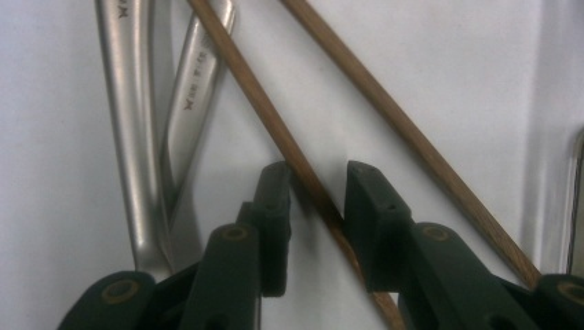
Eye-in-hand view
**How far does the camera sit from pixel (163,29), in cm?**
9.5

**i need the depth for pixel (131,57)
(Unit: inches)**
3.6

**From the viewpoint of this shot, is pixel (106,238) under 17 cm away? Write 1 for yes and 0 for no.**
1

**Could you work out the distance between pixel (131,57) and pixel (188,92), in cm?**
1.9

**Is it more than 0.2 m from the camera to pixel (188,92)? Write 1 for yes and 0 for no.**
0

